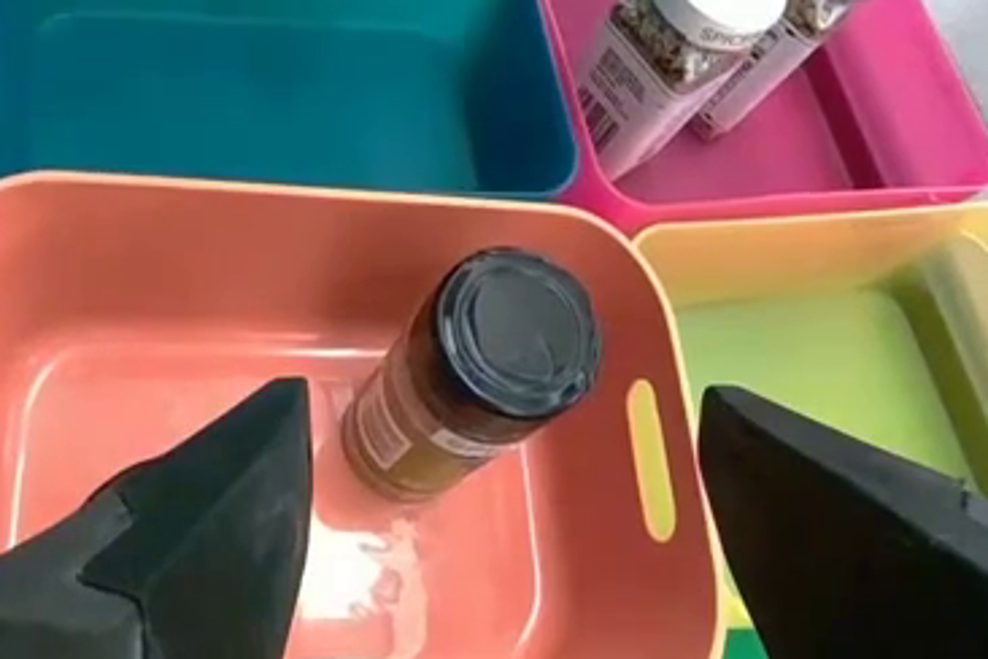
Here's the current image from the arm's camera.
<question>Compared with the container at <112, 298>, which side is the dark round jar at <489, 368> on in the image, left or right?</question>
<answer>right</answer>
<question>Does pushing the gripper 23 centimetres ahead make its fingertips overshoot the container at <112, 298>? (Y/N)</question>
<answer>Y</answer>
